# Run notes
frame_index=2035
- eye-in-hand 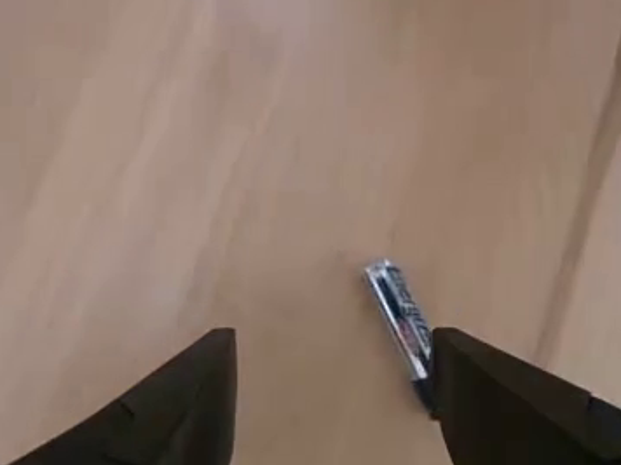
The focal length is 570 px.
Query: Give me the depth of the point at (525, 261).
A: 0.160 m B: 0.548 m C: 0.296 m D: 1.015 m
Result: A
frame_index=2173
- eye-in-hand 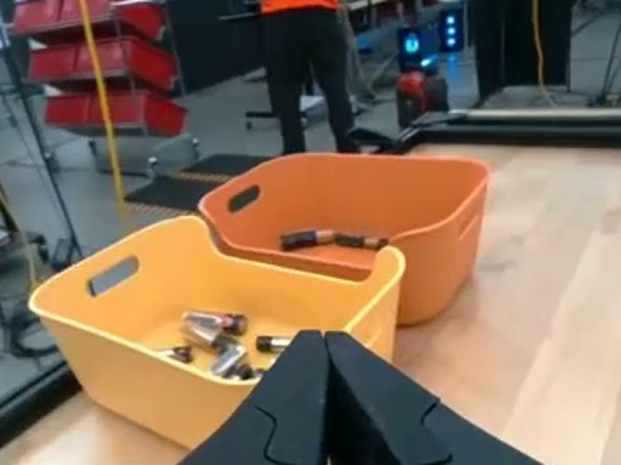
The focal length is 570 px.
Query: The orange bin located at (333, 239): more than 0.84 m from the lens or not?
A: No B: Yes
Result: A
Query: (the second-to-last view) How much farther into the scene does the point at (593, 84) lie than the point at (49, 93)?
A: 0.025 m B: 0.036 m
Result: A
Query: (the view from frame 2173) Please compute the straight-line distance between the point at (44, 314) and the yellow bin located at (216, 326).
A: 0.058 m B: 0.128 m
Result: B
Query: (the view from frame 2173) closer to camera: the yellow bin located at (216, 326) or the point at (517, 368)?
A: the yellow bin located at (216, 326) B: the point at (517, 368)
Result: B
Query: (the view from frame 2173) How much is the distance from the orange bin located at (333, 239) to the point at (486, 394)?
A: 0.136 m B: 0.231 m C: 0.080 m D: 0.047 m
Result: B
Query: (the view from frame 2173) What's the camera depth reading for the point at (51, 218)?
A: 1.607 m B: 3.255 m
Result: B
